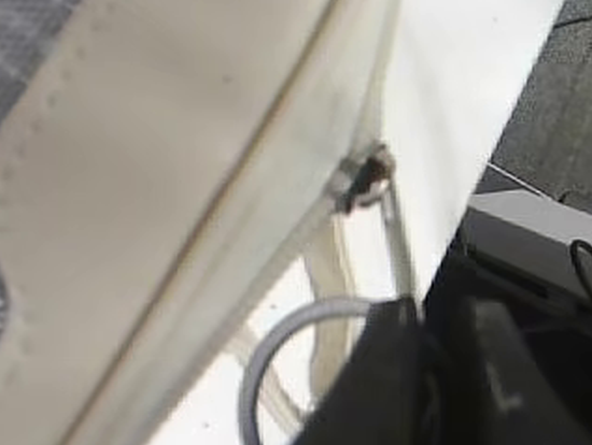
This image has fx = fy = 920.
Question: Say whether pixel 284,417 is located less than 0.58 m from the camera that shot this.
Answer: Yes

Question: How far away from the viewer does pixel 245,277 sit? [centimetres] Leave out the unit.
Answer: 13.1

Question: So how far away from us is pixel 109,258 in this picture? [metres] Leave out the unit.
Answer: 0.122

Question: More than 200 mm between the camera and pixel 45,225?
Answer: No

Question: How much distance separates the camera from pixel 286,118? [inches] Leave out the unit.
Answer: 5.1

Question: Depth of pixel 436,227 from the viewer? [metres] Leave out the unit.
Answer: 0.288

